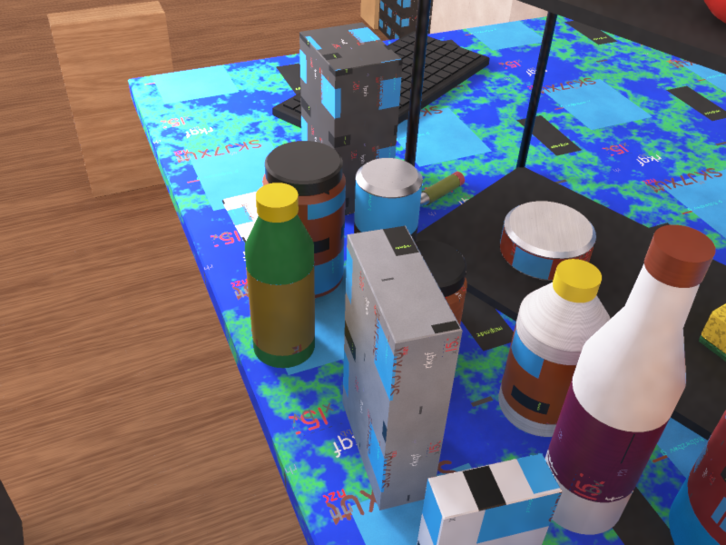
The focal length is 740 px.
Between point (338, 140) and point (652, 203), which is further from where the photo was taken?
point (652, 203)

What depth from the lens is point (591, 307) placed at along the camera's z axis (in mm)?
497

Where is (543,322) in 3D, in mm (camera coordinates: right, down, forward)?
(123, 34, 504)

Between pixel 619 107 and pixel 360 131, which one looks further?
pixel 619 107

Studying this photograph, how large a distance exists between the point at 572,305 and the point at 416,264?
0.121m

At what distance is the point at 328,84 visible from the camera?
672 mm

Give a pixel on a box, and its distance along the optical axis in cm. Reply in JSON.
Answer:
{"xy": [349, 96], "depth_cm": 67.1}

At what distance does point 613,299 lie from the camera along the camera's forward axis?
66.6 cm

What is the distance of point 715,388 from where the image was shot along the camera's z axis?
0.591 metres

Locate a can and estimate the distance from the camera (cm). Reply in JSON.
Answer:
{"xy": [544, 238], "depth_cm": 67.2}

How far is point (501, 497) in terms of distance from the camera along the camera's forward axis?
0.424 meters

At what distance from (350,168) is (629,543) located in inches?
16.20

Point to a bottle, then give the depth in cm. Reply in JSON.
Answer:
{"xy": [550, 346], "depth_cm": 50.1}

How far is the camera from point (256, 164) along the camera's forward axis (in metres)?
0.825

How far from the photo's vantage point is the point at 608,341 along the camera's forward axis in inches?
16.30

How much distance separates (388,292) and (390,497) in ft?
0.524

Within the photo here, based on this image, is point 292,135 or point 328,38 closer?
point 328,38

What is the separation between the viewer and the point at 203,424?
1.634m

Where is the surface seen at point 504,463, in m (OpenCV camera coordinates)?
(0.084, 0.114, 0.441)

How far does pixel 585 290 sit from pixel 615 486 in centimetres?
12.5
